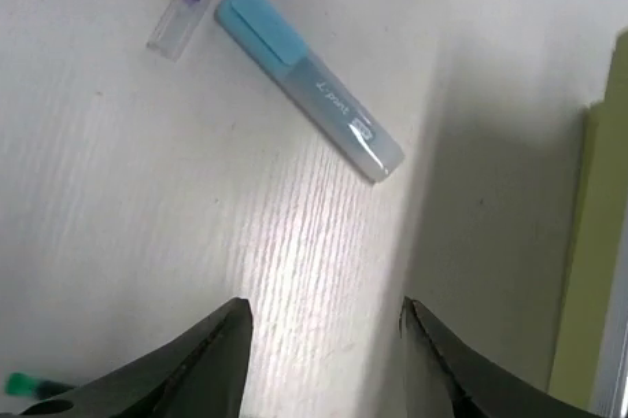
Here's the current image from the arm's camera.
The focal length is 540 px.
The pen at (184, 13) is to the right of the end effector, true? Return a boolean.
false
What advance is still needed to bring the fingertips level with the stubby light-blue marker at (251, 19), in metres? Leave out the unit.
0.168
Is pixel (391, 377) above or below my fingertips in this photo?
below
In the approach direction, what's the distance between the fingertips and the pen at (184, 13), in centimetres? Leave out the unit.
17.4
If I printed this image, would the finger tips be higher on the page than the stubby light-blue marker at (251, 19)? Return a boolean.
false
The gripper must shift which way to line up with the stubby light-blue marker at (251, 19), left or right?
left
